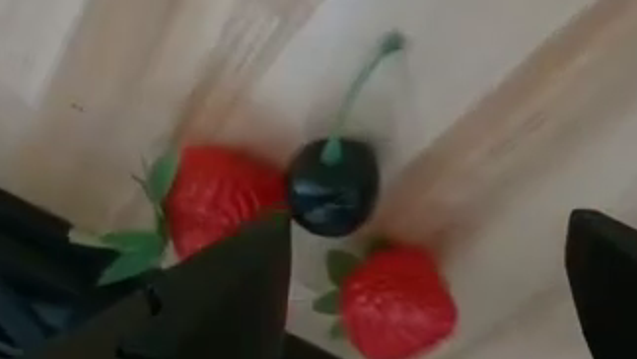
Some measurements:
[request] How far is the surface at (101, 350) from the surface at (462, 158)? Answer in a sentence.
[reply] The distance separating the surface at (101, 350) and the surface at (462, 158) is roughly 11.5 cm.
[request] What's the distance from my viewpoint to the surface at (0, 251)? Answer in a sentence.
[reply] Along the camera's viewing axis, the surface at (0, 251) is 20.1 cm out.
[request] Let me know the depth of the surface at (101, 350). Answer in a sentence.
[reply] The camera's distance to the surface at (101, 350) comes out to 6.4 cm.
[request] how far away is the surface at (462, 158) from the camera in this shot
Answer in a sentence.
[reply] The surface at (462, 158) appears at a camera distance of 16.1 cm.
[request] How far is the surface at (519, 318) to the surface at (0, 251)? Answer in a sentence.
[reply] The estimated distance from the surface at (0, 251) to the surface at (519, 318) is 16.1 cm.
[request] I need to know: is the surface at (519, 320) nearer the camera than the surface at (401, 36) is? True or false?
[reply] false
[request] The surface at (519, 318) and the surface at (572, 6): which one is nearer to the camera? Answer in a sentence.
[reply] Of the surface at (519, 318) and the surface at (572, 6), the shallower in depth is the surface at (572, 6).
